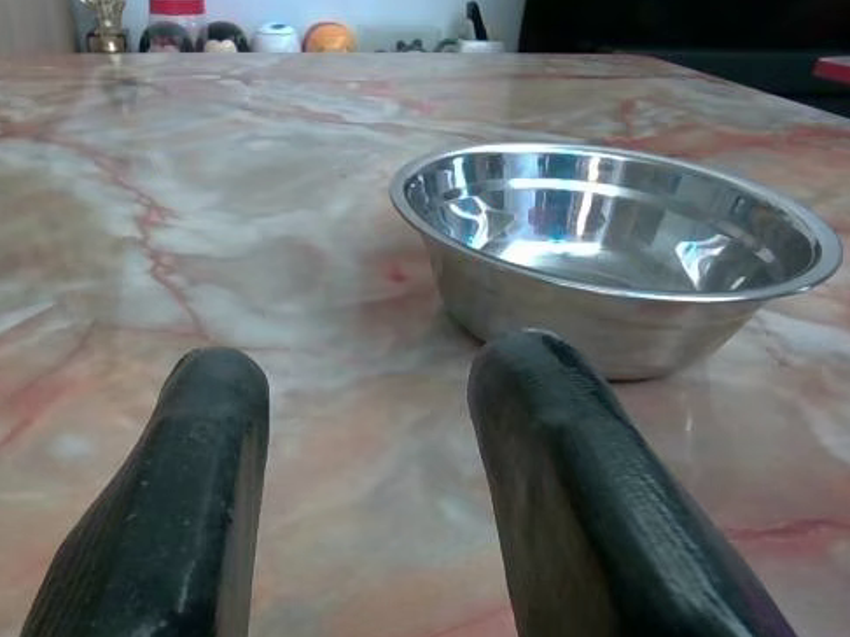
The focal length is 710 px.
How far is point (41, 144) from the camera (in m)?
0.49
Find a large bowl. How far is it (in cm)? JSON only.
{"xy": [642, 258], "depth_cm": 30.1}
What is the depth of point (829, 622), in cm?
16.5
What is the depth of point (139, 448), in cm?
7.6
